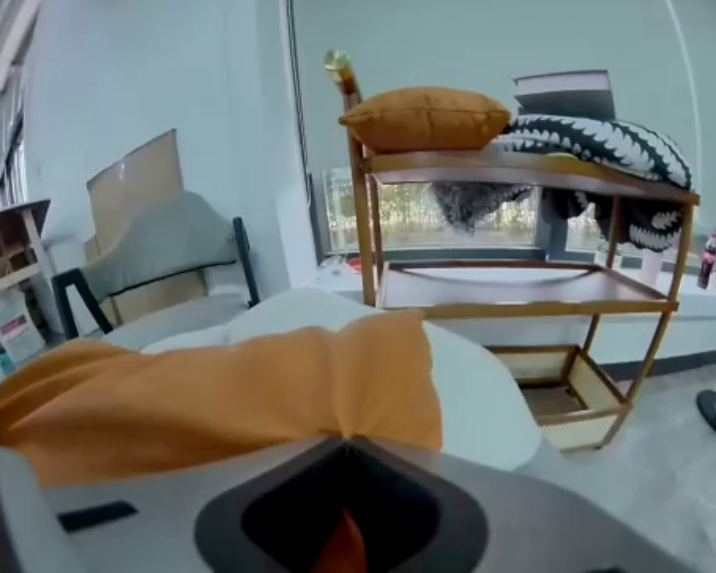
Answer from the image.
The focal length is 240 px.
Question: Check which of pixel x=563, y=354 and pixel x=339, y=215 is farther from the camera. Answer in a sentence.
Answer: Pixel x=339, y=215 is further.

Question: Pixel x=529, y=264 is how far from the camera? Tell me briefly.
Answer: Depth: 60.7 cm.

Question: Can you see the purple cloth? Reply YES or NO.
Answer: NO

Question: Where in the image do you see a wooden rack, and how far from the camera (in centimeters)?
Answer: x=529, y=288, 43.3 cm

